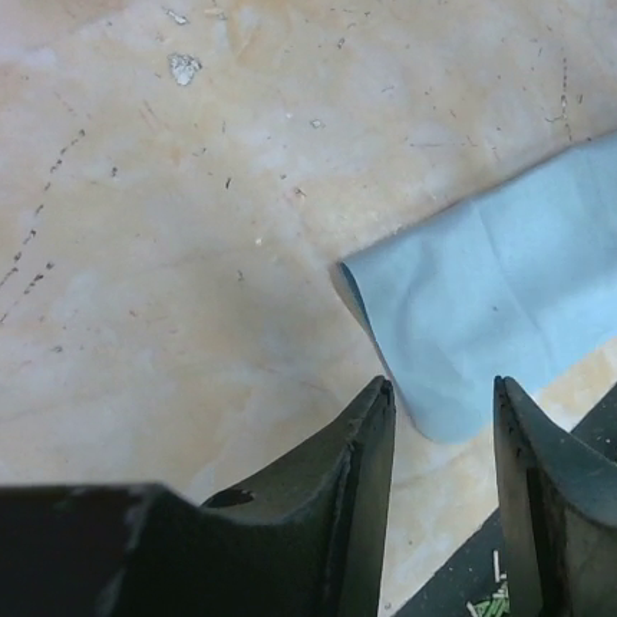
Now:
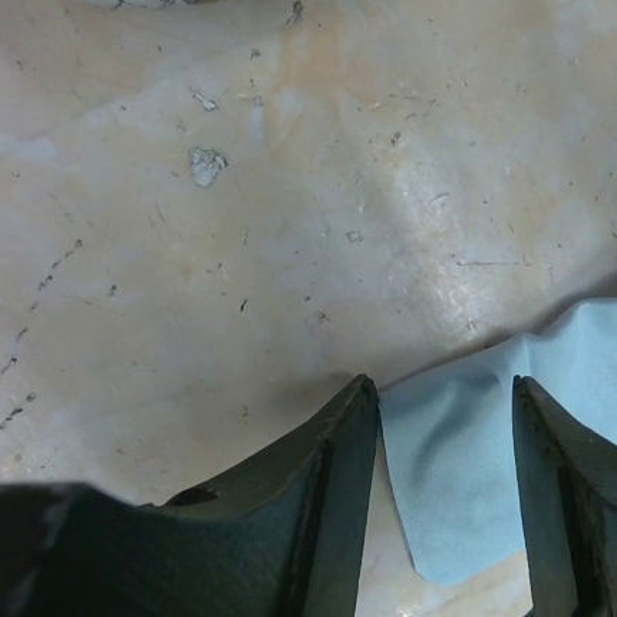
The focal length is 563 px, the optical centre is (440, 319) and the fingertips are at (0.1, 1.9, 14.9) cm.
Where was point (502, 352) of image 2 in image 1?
[459, 216]
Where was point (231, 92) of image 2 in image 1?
[198, 10]
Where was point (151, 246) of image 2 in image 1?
[143, 134]
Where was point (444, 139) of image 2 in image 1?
[382, 43]
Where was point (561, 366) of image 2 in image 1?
[513, 231]
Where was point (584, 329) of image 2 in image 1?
[530, 198]
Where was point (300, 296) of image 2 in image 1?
[277, 174]
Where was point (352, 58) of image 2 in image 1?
out of view
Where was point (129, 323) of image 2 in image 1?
[130, 200]
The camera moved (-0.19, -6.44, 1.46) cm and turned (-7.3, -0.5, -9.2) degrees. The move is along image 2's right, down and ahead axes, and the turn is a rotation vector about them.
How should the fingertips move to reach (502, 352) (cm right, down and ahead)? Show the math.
In image 1: (459, 216)
Lens distortion: small
Corrected for the turn = (459, 216) rotated by (7.3, 0.5, 9.2) degrees = (487, 145)
Disparity in y = 145 - 352 = -207 px
Pixels from centre = 145 - 319 = -174 px
Depth = (focal length × move down - pixels from centre × move ahead) / disparity = (563 × (-6.44) - (-174) × 1.46) / (-207) = (-3625.72 - (-254.04)) / (-207) = -3371.68 / (-207) = 16.3 cm
Right of the camera = (x - centre x) × depth / focal length = (502 - 440) × 16.3 / 563 = 1.8 cm
Down from the camera = (y - centre y) × depth / focal length = (352 - 319) × 16.3 / 563 = 1.0 cm
From the fingertips = (right, down, depth) - fingertips = (1.8, 1.0, 16.3) - (0.1, 1.9, 14.9) = (1.7, -0.9, 1.4) cm
Between the fingers? no
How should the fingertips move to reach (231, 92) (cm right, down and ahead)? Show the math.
In image 1: (198, 10)
Lens distortion: small
Corrected for the turn = (198, 10) rotated by (7.3, 0.5, 9.2) degrees = (246, -128)
Disparity in y = -128 - 92 = -220 px
Pixels from centre = -128 - 319 = -447 px
Depth = (focal length × move down - pixels from centre × move ahead) / disparity = (563 × (-6.44) - (-447) × 1.46) / (-220) = (-3625.72 - (-652.62)) / (-220) = -2973.1 / (-220) = 13.5 cm
Right of the camera = (x - centre x) × depth / focal length = (231 - 440) × 13.5 / 563 = -5.0 cm
Down from the camera = (y - centre y) × depth / focal length = (92 - 319) × 13.5 / 563 = -5.4 cm
From the fingertips = (right, down, depth) - fingertips = (-5.0, -5.4, 13.5) - (0.1, 1.9, 14.9) = (-5.1, -7.3, -1.4) cm
Between the fingers? no
